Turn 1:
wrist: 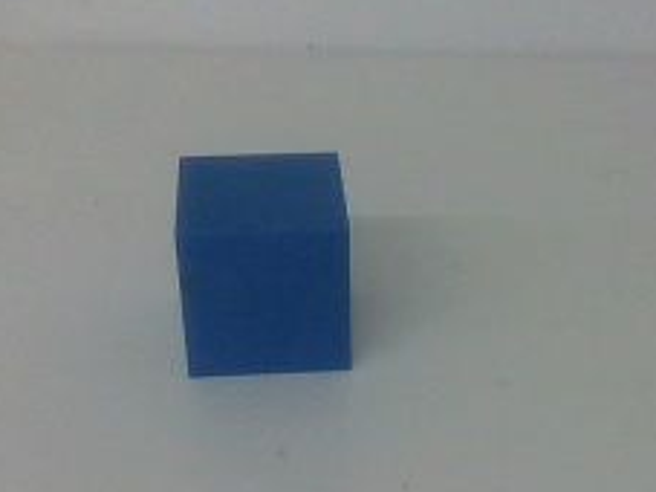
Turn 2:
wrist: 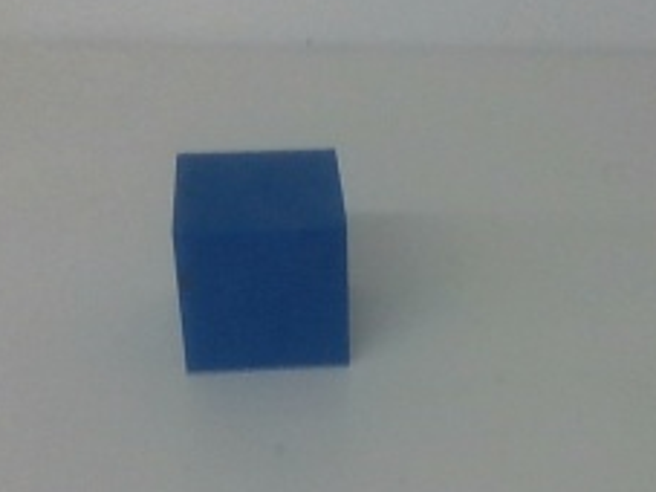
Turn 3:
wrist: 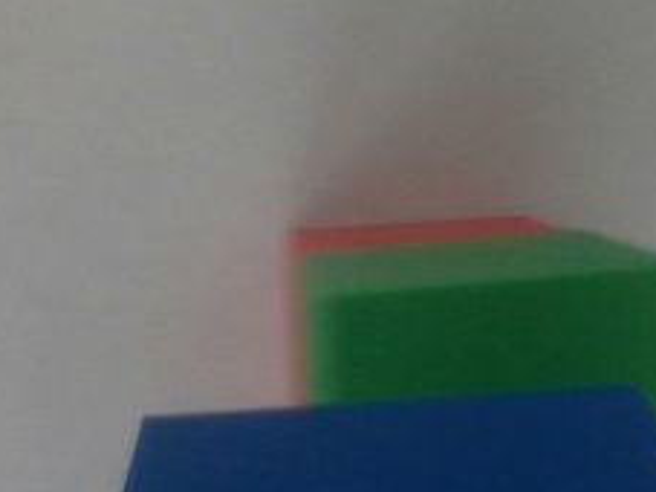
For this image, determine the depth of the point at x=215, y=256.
25.7cm
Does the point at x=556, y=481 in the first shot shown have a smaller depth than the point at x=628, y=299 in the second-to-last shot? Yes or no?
yes
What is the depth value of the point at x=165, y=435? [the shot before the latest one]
38.2cm
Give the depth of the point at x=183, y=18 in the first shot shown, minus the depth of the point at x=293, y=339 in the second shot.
23.7cm
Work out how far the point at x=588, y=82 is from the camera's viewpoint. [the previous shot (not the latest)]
59.9cm
